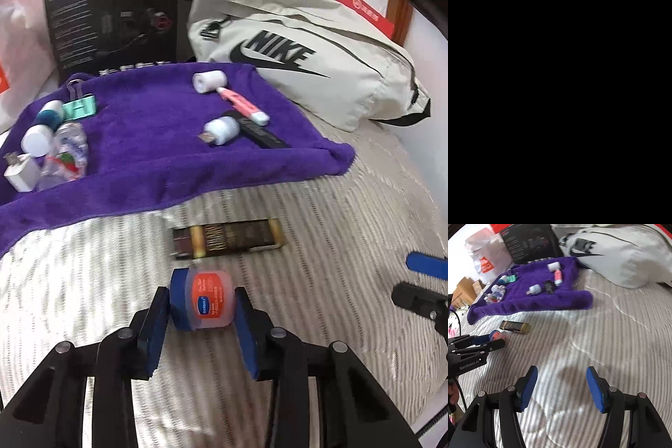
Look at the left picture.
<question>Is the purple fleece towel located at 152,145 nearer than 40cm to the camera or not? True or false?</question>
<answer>True</answer>
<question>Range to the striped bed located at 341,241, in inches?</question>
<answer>6.4in</answer>
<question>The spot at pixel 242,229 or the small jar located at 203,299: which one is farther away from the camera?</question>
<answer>The spot at pixel 242,229</answer>
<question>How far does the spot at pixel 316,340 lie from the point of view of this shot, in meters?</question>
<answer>0.120m</answer>
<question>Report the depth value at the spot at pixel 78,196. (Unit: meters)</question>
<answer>0.115m</answer>
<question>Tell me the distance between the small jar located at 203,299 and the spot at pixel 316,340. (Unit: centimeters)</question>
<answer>8.7cm</answer>
